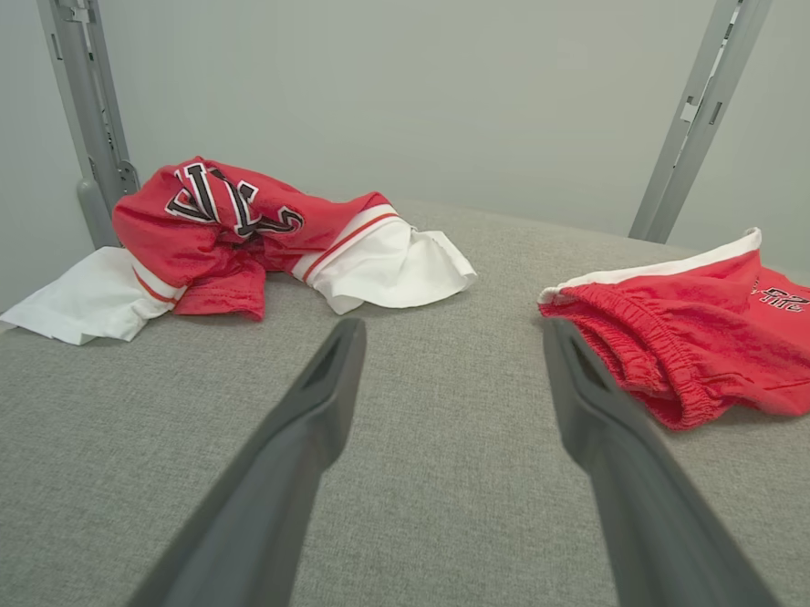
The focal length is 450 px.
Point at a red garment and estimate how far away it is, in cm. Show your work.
Pixel: (215, 224)
Edge pixels: (234, 310), (262, 175)
Span in pixels = √((262 - 234)² + (310 - 175)²) = 138 px
Real span ≈ 9.3 cm
Depth = focal length × real span / span in pixels = 450 × 9.3 / 138 = 30.3 cm
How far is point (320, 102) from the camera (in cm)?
76.0
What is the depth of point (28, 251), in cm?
63.3
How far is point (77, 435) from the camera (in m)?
0.22
